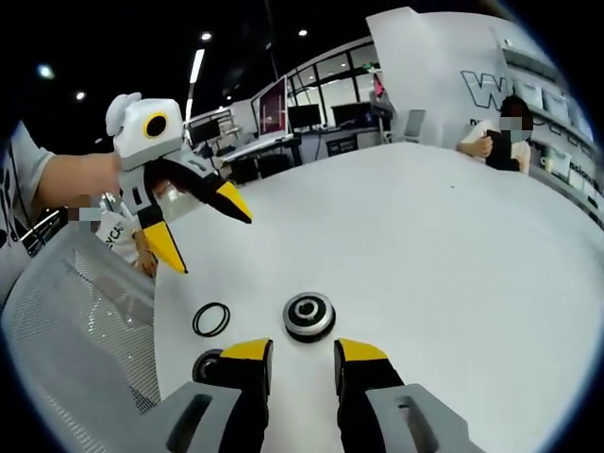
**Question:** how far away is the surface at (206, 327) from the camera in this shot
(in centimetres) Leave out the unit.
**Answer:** 17.5

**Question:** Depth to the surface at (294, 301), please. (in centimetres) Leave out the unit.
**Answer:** 16.5

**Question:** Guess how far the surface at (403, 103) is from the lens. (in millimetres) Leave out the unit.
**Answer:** 1608

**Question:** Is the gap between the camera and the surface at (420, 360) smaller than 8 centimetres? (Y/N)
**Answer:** N.

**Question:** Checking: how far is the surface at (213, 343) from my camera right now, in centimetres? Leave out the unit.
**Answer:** 15.8

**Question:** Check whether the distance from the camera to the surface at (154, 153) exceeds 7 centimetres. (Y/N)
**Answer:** Y.

